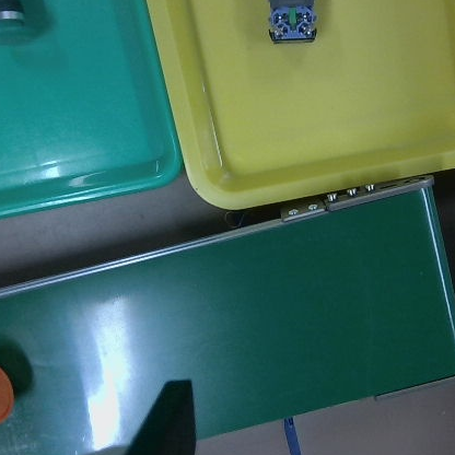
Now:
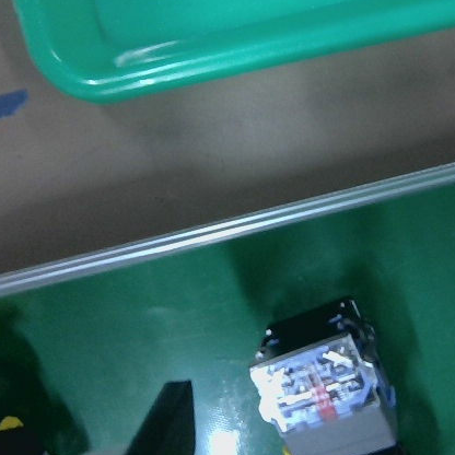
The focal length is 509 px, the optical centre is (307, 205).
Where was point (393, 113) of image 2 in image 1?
[75, 236]
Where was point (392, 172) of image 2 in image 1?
[78, 266]
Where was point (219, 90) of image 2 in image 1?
out of view
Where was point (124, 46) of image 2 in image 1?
out of view
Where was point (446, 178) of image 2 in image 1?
[54, 281]
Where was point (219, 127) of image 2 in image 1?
out of view
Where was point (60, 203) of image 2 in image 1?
out of view
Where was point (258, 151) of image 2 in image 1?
[5, 256]
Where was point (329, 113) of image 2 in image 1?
[42, 236]
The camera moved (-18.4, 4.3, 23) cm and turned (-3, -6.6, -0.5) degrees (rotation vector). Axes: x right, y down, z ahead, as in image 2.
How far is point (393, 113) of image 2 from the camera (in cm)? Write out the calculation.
In image 1: (75, 236)
Lens distortion: small
Corrected for the turn = (75, 236) rotated by (3, 6.6, 0.5) degrees = (143, 207)
Parallax in x = 143 - 393 = -250 px
Pixels from centre = 143 - 307 = -164 px
Depth = (focal length × move right - pixels from centre × move ahead) / parallax = (509 × (-18.4) - (-164) × 23) / (-250) = (-9365.6 - (-3772)) / (-250) = -5593.6 / (-250) = 22.4 cm
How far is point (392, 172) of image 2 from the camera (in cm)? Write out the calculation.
In image 1: (78, 266)
Lens distortion: small
Corrected for the turn = (78, 266) rotated by (3, 6.6, 0.5) degrees = (146, 235)
Parallax in x = 146 - 392 = -246 px
Pixels from centre = 146 - 307 = -161 px
Depth = (focal length × move right - pixels from centre × move ahead) / parallax = (509 × (-18.4) - (-161) × 23) / (-246) = (-9365.6 - (-3703)) / (-246) = -5662.6 / (-246) = 23.0 cm
